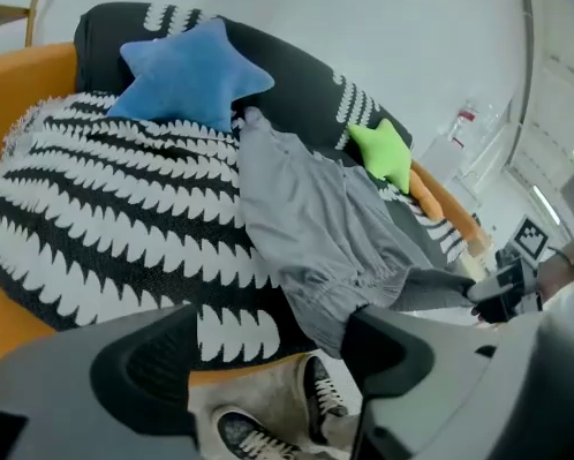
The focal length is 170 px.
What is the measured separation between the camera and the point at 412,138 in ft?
2.900

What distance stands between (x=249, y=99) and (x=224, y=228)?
452 millimetres

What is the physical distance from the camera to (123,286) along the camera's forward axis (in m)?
0.100

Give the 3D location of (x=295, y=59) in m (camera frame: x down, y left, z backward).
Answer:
(-0.527, -0.037, -0.401)

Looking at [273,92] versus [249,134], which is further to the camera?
[273,92]

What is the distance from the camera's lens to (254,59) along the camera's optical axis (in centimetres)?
35.3

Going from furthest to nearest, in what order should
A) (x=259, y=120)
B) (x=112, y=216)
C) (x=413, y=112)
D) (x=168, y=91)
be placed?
(x=413, y=112) → (x=259, y=120) → (x=168, y=91) → (x=112, y=216)

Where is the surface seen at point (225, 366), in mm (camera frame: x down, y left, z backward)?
(109, 47, -114)

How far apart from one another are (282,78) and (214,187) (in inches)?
18.53

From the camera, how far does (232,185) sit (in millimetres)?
217

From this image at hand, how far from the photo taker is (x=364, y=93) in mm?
577

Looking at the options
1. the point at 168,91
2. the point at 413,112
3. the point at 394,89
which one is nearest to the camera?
the point at 168,91

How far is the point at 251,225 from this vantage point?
0.562 ft

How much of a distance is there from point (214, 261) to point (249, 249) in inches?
1.45

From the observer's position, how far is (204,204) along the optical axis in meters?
0.180

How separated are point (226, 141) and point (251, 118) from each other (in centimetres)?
14.0

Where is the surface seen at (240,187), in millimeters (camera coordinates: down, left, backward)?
(-57, 62, -223)

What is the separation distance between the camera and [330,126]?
59.5 centimetres

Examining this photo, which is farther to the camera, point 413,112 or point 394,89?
point 413,112

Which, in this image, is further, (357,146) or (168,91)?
(357,146)

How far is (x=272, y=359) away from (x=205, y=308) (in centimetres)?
7.4

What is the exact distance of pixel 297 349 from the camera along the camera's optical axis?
0.149 m

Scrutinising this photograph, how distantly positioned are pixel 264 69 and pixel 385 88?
2.069ft
